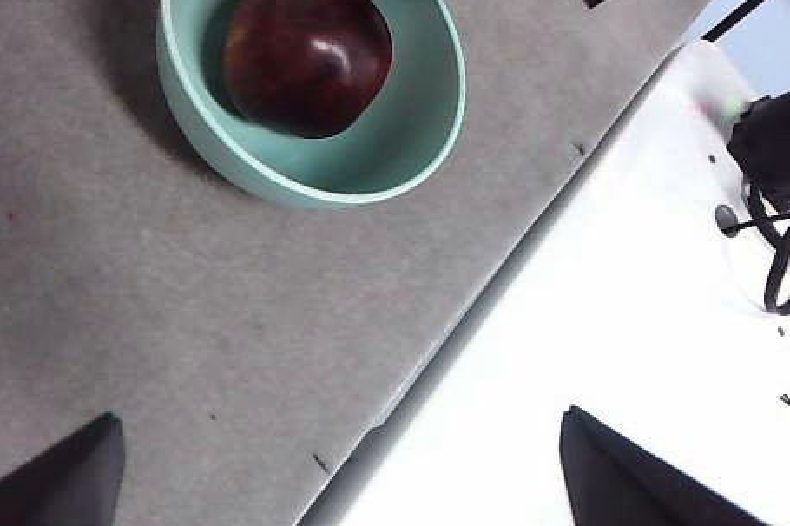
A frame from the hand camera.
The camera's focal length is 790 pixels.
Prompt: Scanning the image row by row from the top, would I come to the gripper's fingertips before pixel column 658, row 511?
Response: yes

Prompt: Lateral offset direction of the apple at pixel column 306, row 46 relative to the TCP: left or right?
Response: left

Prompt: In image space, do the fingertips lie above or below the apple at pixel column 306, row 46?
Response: below

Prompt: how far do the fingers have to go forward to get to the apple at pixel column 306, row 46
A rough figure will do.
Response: around 7 inches

